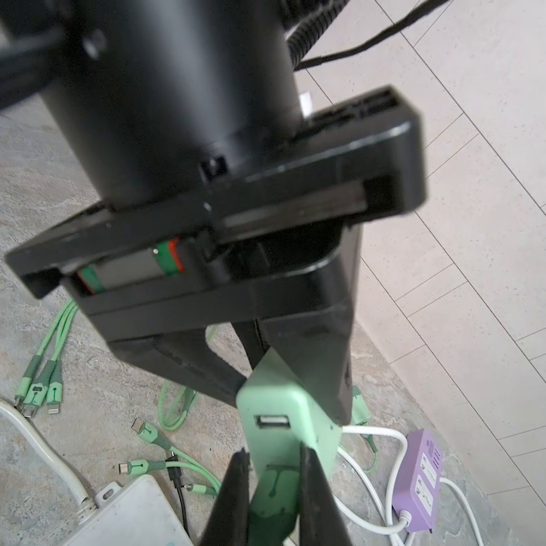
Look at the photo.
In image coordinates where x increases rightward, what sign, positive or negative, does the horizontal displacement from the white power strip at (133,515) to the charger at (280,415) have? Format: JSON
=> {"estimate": "positive"}
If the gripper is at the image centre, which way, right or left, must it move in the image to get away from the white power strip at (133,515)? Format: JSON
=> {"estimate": "right"}
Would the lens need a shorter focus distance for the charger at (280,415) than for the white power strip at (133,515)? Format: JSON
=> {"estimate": "yes"}
